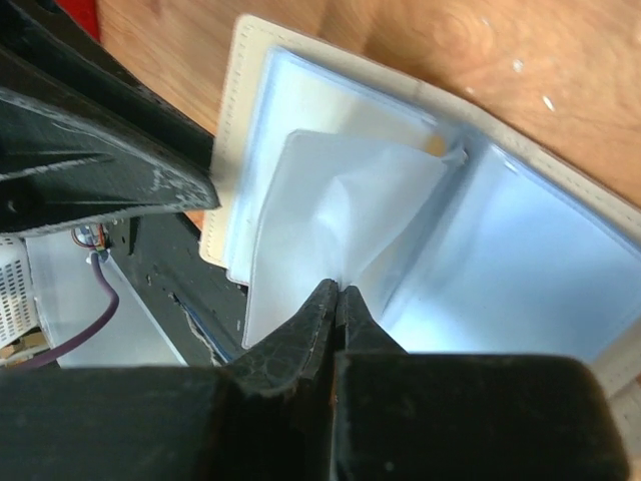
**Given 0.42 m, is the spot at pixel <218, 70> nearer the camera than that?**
yep

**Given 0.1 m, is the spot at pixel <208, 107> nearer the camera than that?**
nope

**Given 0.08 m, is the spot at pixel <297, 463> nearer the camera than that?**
yep

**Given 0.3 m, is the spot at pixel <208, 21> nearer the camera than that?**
yep

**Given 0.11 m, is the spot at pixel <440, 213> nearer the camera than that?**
nope

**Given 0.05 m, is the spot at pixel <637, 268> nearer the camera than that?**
nope

